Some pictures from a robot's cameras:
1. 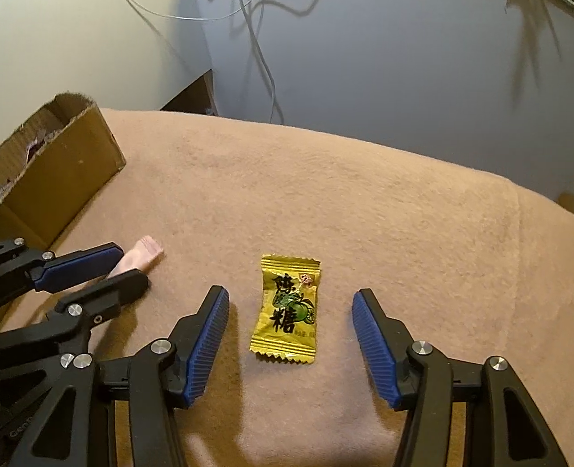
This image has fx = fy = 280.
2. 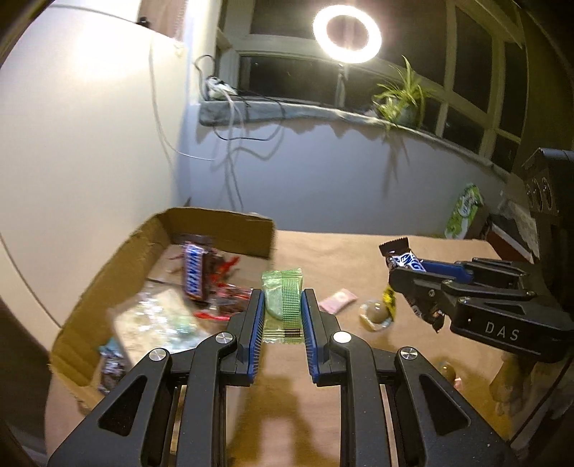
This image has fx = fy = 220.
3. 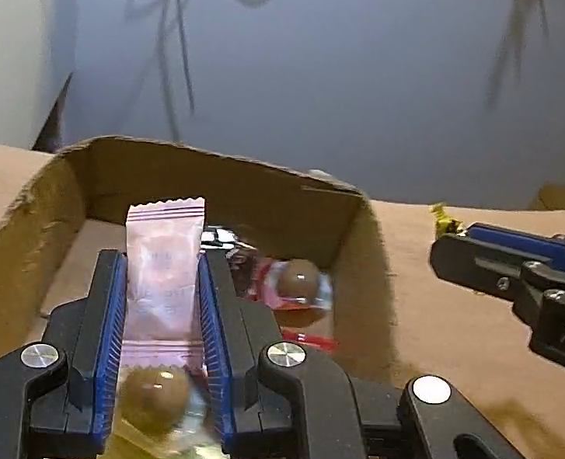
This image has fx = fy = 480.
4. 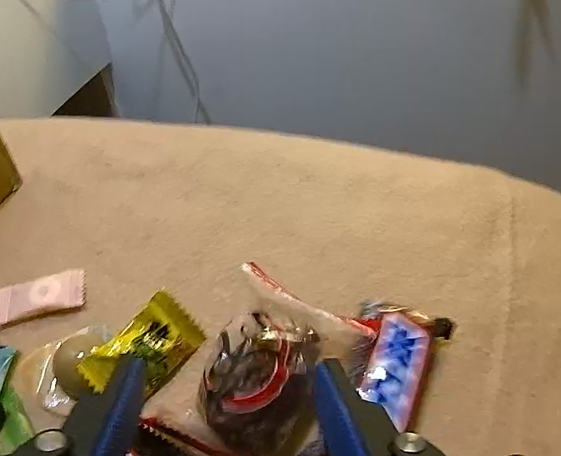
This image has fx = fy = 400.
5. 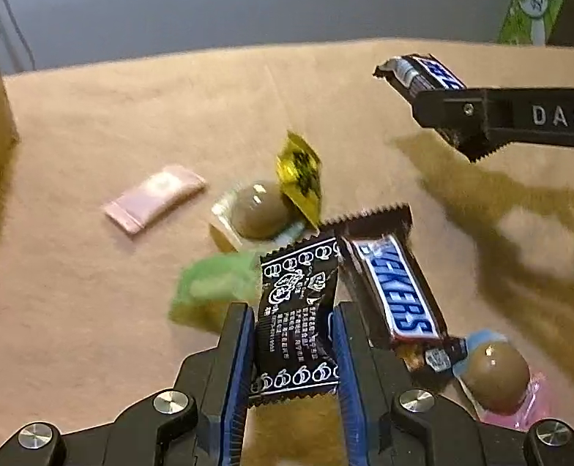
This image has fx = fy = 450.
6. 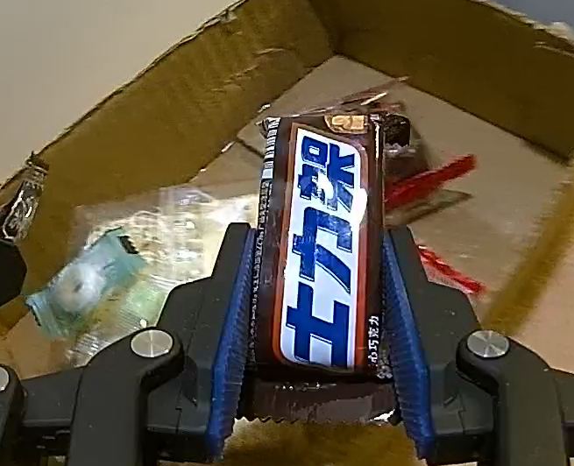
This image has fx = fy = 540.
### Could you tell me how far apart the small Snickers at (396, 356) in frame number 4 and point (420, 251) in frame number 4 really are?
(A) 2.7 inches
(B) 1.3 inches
A

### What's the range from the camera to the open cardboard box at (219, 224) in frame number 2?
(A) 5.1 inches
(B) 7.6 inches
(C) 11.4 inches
C

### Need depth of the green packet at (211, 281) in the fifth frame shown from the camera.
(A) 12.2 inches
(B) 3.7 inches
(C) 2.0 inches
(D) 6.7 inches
D

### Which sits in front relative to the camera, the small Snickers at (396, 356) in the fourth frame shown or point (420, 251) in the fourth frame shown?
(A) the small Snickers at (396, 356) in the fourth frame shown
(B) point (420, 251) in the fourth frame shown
A

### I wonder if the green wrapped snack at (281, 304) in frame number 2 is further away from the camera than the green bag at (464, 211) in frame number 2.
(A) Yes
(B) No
B

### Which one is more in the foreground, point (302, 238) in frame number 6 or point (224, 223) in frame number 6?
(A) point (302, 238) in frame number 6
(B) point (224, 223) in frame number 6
A

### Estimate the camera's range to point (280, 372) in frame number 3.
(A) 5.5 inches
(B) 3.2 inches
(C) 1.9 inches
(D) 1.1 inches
B

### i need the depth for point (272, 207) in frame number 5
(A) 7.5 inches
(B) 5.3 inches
A

